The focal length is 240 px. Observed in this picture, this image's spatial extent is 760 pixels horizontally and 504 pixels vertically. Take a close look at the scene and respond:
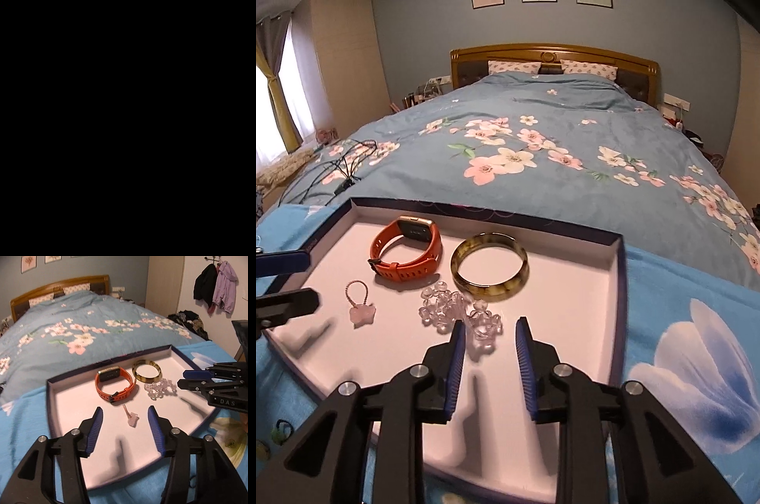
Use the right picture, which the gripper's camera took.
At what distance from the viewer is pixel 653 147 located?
26.55 inches

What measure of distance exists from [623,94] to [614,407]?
6.064 feet

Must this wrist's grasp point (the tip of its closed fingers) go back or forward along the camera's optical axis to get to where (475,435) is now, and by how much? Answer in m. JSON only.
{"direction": "back", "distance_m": 0.020}

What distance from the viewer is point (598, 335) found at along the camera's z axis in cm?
14.9

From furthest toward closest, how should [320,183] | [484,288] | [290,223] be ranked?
1. [320,183]
2. [290,223]
3. [484,288]

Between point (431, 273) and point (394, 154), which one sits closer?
point (431, 273)

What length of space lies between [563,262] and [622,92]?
1.761m

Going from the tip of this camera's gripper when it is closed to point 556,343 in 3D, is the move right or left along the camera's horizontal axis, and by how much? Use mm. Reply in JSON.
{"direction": "right", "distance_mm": 42}

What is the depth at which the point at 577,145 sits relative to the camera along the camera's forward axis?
2.072ft

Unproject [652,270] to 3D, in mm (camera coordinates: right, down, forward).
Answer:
(126, 14, 180)

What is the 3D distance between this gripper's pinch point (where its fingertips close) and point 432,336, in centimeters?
5.1

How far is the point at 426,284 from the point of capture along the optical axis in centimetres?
18.3

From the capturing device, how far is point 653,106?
55.50 inches

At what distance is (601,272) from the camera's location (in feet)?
0.613

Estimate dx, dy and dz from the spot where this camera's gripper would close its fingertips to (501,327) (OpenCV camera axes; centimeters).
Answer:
(0.5, 0.5, 2.9)

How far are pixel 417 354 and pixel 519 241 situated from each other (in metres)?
0.122

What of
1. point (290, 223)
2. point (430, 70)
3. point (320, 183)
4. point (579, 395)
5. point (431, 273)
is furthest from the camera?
point (430, 70)

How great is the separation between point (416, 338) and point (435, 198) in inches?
11.84

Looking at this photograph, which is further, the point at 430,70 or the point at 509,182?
the point at 430,70

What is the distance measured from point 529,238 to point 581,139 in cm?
62.9

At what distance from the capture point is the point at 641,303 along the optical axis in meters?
0.162

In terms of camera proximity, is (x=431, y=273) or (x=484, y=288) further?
(x=431, y=273)

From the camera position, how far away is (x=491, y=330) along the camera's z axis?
15.2 centimetres

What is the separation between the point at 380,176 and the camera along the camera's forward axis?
454mm

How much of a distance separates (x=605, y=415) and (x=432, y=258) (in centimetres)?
16.3

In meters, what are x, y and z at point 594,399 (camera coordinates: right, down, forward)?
(0.028, 0.045, 0.060)

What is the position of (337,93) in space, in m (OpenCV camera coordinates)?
(-1.620, -1.623, 1.500)
